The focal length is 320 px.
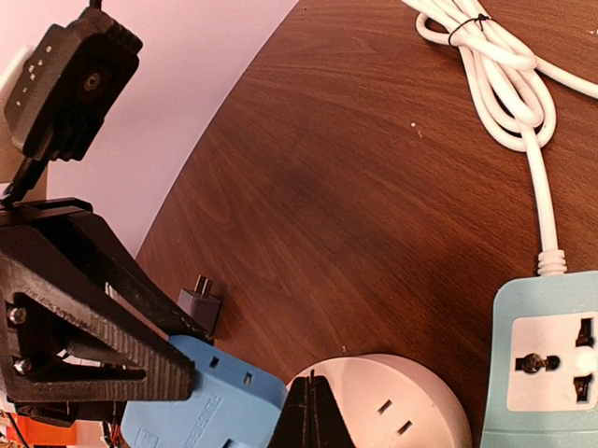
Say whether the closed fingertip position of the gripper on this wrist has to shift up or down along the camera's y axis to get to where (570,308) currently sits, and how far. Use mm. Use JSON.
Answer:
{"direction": "up", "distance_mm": 25}

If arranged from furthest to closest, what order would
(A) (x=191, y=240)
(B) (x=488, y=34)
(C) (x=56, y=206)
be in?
(A) (x=191, y=240)
(B) (x=488, y=34)
(C) (x=56, y=206)

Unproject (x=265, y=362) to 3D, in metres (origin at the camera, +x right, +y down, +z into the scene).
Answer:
(-0.026, 0.096, 0.201)

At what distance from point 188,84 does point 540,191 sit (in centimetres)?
41.7

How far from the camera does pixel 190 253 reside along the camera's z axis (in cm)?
31.2

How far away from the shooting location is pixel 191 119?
40.2 centimetres

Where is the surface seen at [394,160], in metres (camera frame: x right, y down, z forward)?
(0.055, -0.038, 0.185)

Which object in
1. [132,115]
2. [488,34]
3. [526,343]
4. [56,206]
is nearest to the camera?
[526,343]

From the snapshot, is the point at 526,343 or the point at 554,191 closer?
the point at 526,343

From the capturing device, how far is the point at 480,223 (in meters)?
0.139

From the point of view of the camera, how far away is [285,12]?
1.227ft

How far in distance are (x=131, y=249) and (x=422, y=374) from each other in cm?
44.4

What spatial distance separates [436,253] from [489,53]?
0.104 meters

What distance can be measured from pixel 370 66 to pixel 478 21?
0.098 meters

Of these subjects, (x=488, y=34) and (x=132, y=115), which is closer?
(x=488, y=34)

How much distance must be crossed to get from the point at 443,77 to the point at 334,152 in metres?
0.093

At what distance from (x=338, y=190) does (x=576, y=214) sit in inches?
5.64

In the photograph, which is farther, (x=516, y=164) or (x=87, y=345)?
(x=516, y=164)

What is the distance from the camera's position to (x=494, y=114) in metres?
0.140

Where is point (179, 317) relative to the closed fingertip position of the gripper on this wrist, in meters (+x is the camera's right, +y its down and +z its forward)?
(-0.047, -0.020, 0.014)

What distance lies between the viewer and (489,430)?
8.2 centimetres

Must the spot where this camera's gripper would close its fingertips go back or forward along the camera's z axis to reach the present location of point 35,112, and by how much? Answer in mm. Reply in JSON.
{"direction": "back", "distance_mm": 22}

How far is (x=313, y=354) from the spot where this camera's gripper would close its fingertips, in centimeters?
9.1

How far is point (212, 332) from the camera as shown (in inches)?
9.79

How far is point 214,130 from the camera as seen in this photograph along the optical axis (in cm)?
37.0

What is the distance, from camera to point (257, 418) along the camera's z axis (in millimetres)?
91

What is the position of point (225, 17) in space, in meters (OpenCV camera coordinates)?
(-0.108, -0.286, 0.369)
